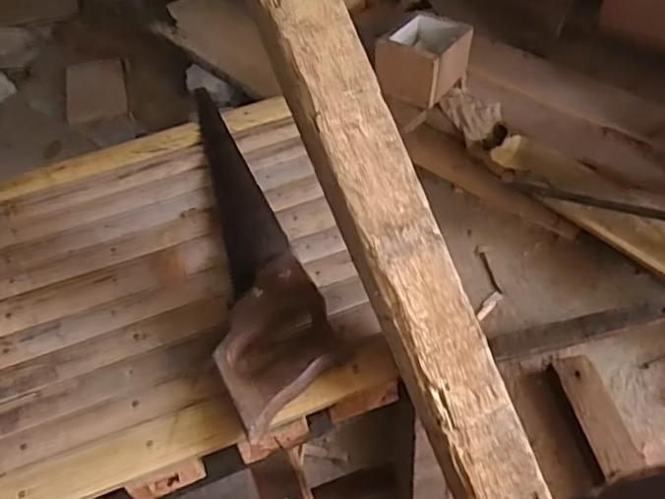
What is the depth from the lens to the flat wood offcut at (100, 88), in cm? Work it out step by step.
Opposite edges: (96, 60), (96, 121)
True span parallel to the image plane ≈ 13.8 cm
Span in pixels = 121 - 60 = 61 px
Focal length ≈ 630 px
Depth = focal length · true span / span in pixels = 630 · 13.8 / 61 = 142.5 cm
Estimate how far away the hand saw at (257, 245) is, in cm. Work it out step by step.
Opposite edges: (194, 91), (320, 375)
True span parallel to the image plane ≈ 27.7 cm
Span in pixels = √((320 - 194)² + (375 - 91)²) = 311 px
Depth = focal length · true span / span in pixels = 630 · 27.7 / 311 = 56.1 cm
